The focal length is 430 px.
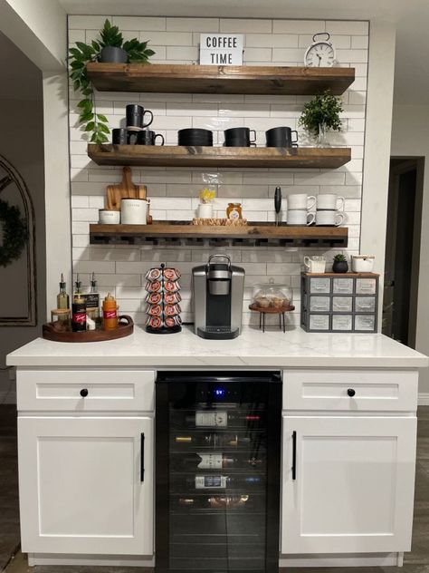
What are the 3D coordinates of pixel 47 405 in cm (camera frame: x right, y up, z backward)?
(-70, -50, -183)

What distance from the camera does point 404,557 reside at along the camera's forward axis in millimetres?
2047

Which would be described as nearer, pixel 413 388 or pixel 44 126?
pixel 413 388

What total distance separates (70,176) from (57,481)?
61.4 inches

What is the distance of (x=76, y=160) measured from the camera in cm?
241

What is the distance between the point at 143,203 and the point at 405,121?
8.83ft

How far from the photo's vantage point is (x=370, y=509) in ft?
6.18

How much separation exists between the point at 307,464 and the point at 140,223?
54.5 inches

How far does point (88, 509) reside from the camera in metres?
1.86

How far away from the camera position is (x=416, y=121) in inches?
147

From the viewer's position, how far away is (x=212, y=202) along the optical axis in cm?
240

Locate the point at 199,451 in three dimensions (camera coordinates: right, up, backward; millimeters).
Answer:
(-64, -709, -1874)

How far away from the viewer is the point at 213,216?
7.87 feet

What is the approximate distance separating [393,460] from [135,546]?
3.85ft

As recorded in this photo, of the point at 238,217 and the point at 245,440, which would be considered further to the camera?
the point at 238,217

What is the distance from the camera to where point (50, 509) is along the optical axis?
186 centimetres

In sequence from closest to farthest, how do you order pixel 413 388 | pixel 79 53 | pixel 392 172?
1. pixel 413 388
2. pixel 79 53
3. pixel 392 172

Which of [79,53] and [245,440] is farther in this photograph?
[79,53]

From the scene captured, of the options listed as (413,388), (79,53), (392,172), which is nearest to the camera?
(413,388)

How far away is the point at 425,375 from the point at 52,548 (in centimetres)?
333

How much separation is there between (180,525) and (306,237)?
4.81 feet

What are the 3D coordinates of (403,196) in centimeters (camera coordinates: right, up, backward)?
(199, 95, -457)

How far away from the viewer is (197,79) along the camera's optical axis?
2.20 metres
